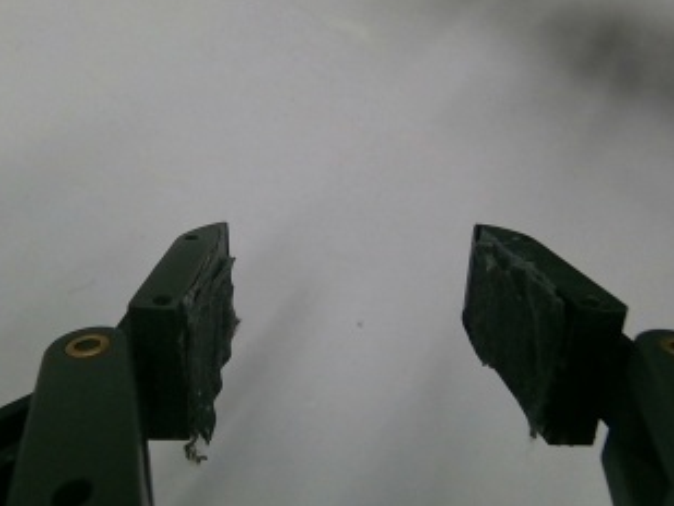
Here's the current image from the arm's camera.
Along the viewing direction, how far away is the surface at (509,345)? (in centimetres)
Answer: 9.1
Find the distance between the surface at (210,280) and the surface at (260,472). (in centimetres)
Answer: 7.4
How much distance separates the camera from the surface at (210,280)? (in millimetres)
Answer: 86
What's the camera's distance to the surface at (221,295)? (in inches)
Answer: 3.6
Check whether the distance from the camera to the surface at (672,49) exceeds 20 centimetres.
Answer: yes
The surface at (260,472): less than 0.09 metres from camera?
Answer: no
